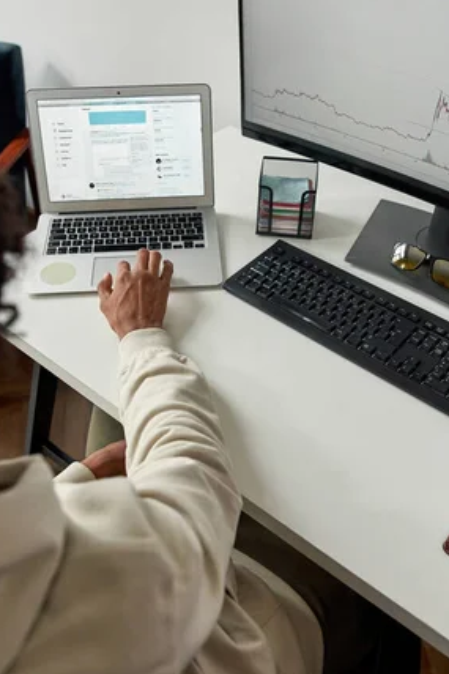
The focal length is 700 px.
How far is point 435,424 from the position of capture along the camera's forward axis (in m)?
0.90

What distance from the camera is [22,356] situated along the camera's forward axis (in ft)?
6.54

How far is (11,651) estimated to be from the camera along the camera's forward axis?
435 mm

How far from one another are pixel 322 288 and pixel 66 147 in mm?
485

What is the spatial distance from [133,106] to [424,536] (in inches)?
30.9

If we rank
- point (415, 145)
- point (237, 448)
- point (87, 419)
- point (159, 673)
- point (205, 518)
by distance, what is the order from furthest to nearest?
point (87, 419) → point (415, 145) → point (237, 448) → point (205, 518) → point (159, 673)

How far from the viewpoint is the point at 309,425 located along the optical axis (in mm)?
898

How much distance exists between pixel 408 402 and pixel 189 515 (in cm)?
41

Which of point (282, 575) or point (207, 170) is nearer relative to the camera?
point (282, 575)

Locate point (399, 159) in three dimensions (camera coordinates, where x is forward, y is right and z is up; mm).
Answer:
(1073, 268, 271)

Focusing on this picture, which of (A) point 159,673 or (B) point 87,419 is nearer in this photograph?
(A) point 159,673

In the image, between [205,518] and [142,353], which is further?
[142,353]

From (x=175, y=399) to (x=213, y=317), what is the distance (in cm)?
25

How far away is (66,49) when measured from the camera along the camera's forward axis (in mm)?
1891

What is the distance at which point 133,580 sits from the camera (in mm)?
489

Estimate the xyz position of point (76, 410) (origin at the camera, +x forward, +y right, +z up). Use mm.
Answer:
(1854, -389, -193)

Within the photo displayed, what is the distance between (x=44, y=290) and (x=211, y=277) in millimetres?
259

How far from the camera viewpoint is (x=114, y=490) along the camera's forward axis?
56 cm

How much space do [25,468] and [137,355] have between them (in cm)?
41

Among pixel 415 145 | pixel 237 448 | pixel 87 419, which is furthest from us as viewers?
pixel 87 419

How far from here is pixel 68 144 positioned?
1.16 meters

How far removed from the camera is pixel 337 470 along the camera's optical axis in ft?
2.80

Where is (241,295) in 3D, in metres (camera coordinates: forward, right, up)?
(1.07, 0.03, 0.06)
